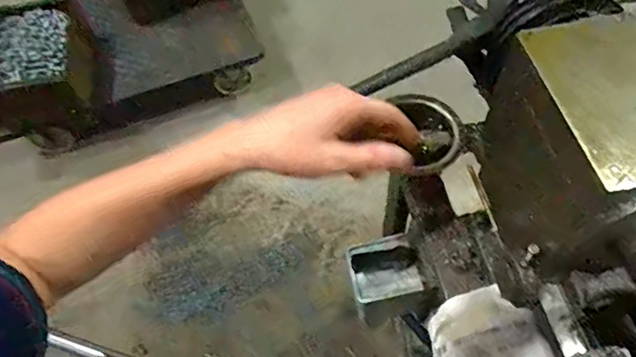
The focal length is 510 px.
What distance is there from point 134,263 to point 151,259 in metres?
0.046

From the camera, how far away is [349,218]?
1.553 meters

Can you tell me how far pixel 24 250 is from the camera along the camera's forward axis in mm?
360

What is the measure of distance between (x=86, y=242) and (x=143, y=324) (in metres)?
1.044

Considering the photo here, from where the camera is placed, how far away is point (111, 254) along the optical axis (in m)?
0.405

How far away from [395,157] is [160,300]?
113.5 cm

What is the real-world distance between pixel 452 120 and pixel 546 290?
10.64 inches

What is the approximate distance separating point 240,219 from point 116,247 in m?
1.114

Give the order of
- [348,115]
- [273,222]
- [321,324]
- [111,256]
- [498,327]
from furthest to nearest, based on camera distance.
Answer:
1. [273,222]
2. [321,324]
3. [498,327]
4. [111,256]
5. [348,115]

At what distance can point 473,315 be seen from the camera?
622 mm

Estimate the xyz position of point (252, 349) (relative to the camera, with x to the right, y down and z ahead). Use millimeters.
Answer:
(-171, 443, 1314)

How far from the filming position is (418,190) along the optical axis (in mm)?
819

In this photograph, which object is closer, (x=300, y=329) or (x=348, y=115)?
(x=348, y=115)

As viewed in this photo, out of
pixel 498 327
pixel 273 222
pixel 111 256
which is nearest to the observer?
pixel 111 256

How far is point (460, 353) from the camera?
624mm

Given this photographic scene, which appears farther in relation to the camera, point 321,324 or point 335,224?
point 335,224

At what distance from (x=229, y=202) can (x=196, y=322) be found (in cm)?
40.4

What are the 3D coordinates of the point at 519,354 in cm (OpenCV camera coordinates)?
(22.4, 19.6, 56.5)

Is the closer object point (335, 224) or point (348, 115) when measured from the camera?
point (348, 115)

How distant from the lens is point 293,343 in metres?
1.308

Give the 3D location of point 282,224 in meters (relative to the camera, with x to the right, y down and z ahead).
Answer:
(-0.104, 0.135, 1.507)

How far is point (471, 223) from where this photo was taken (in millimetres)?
678

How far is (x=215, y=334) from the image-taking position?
131.1cm
